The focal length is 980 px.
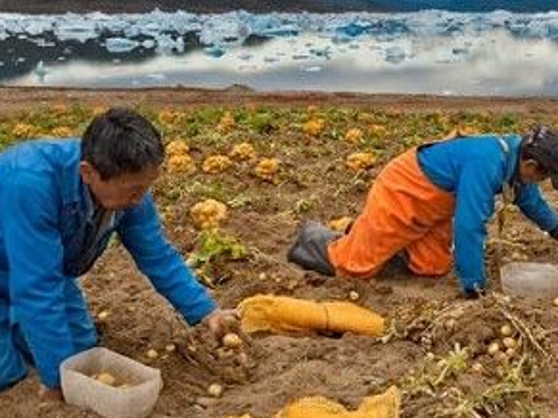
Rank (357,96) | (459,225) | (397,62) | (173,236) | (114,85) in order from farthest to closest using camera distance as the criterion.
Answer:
(397,62), (114,85), (357,96), (173,236), (459,225)

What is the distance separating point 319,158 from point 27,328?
259 inches

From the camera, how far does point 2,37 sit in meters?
58.2

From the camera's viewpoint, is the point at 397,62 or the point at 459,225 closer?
the point at 459,225

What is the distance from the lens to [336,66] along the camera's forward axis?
4576cm

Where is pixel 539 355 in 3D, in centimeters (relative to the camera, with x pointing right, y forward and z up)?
(131, 486, -74)

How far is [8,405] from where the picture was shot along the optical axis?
4565mm

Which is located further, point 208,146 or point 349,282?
point 208,146

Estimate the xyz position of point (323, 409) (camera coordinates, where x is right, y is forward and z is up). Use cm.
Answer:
(18, 402, -81)

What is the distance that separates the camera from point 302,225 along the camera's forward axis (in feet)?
24.7

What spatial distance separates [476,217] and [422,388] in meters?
1.72

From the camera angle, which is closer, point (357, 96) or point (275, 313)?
point (275, 313)

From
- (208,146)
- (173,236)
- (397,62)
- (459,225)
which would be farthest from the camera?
(397,62)

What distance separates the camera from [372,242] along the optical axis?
6.27 metres

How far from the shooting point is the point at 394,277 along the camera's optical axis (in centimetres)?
649

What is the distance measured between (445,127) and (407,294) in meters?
8.25

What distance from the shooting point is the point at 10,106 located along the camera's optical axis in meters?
22.0

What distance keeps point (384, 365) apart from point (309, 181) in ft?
15.6

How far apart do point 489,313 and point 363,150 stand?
19.7 feet

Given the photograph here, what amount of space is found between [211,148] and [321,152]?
4.03 ft

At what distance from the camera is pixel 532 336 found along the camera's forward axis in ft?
16.0

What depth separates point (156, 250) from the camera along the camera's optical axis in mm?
4862

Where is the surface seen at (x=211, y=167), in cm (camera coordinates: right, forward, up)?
(-64, 955, 40)
